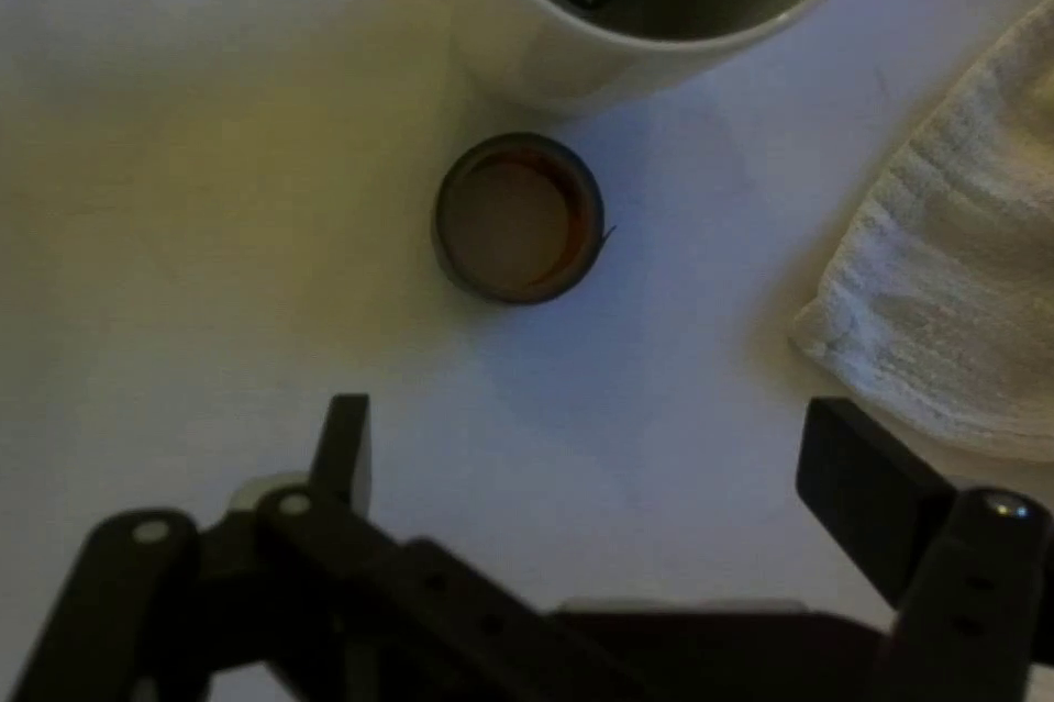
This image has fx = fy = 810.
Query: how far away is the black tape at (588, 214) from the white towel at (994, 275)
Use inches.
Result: 5.3 inches.
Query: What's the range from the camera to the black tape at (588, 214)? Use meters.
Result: 0.222 meters.
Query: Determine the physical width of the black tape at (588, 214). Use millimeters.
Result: 47 millimeters.
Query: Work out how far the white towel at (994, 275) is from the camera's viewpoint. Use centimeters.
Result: 25.1 centimeters.
